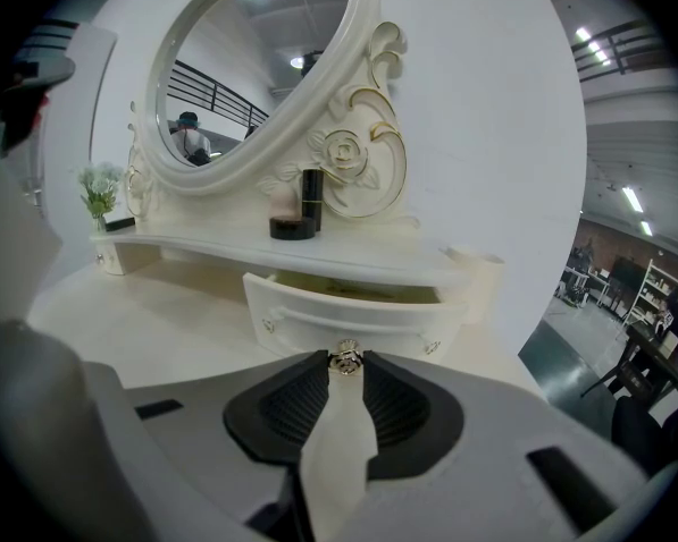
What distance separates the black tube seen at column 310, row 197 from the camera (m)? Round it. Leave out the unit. 0.19
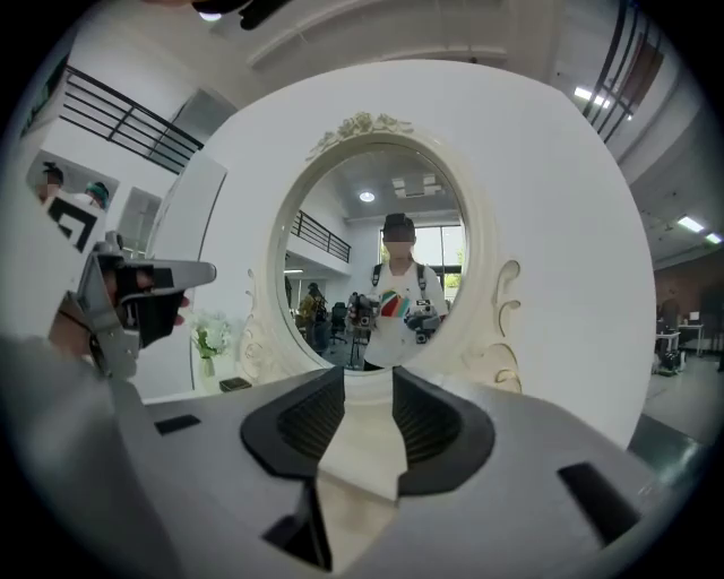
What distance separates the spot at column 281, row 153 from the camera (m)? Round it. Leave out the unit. 0.54
